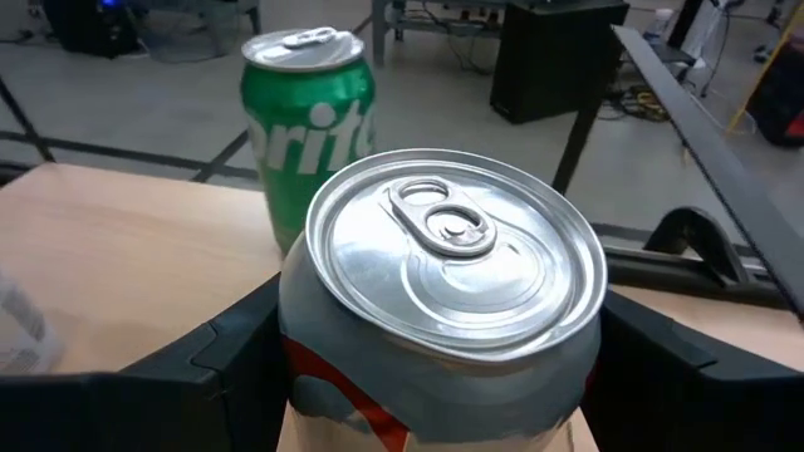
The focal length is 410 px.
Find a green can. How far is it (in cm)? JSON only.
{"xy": [310, 119], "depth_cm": 18.2}
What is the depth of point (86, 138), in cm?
194.3
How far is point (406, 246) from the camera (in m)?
0.076
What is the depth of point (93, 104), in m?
2.207
